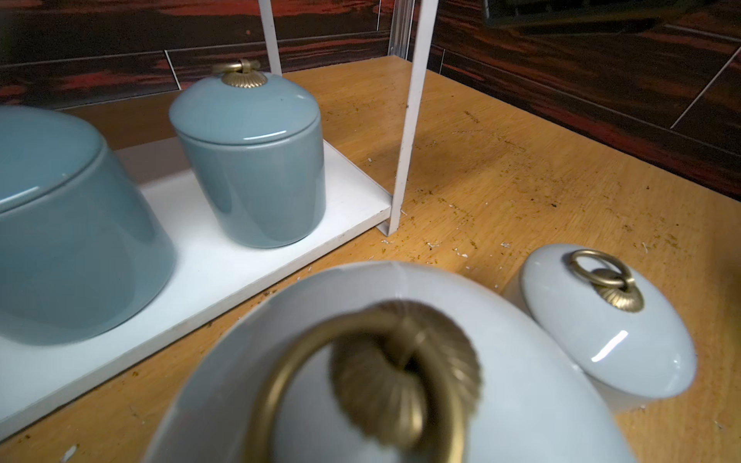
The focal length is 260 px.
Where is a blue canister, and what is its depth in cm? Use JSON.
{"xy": [245, 119], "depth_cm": 11.9}
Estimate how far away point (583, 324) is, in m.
0.110
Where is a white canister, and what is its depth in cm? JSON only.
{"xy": [600, 309], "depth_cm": 11.1}
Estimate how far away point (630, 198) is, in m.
0.333
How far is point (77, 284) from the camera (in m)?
0.105
